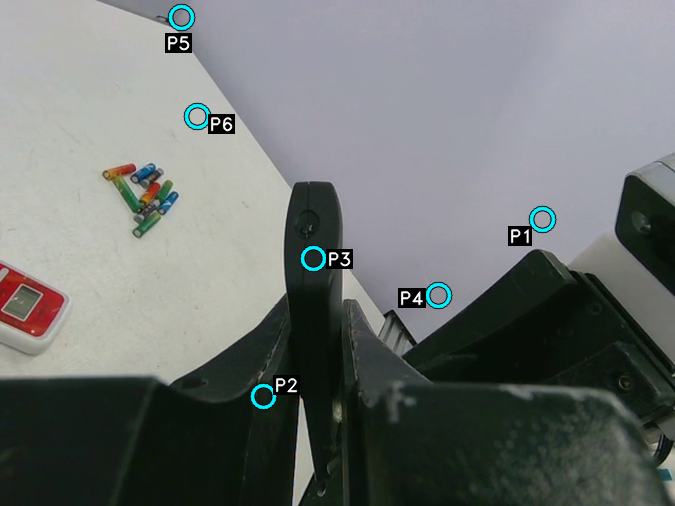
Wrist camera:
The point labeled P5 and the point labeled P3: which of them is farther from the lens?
the point labeled P5
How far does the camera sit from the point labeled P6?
26.6 inches
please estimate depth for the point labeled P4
32.5 inches
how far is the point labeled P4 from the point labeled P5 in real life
29.9 inches
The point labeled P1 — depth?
28.8 inches
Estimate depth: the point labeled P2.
2.7 inches
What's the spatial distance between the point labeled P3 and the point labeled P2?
1.3 inches
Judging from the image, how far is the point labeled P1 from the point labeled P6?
24.4 inches
